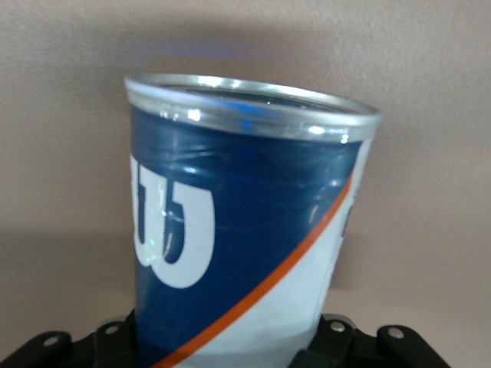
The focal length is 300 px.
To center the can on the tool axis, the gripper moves 1.1 cm right and 7.3 cm up.
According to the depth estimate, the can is 10.2 cm from the camera.
